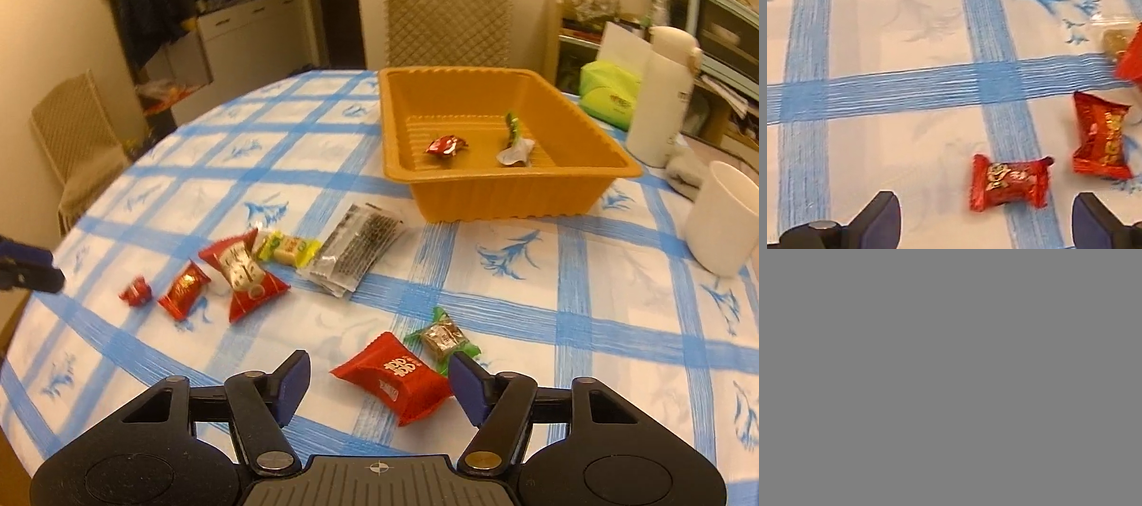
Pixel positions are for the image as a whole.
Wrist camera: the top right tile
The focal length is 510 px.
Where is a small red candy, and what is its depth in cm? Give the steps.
Location: (1009, 183)
Opposite edges: (970, 183), (1048, 186)
Size in pixels = sqrt((1048 - 970)^2 + (186 - 183)^2) = 78 px
Physical size: about 3.9 cm
Distance from the camera = focal length * physical size / size in pixels = 510 * 3.9 / 78 = 25.5 cm
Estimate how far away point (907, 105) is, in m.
0.29
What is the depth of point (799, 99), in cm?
28.2
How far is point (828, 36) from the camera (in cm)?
31.2
